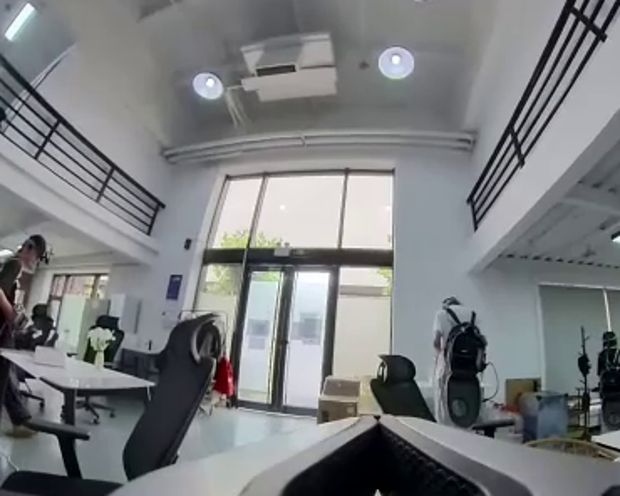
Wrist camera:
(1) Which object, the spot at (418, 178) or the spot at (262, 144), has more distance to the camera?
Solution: the spot at (262, 144)
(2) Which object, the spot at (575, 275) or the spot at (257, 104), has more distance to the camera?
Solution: the spot at (257, 104)
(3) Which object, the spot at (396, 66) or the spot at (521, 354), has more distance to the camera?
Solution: the spot at (396, 66)
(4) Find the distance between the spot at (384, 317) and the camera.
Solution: 3.73 m
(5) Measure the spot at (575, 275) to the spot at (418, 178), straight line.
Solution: 3.33 m
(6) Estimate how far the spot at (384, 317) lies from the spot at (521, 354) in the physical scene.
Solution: 2.32 m
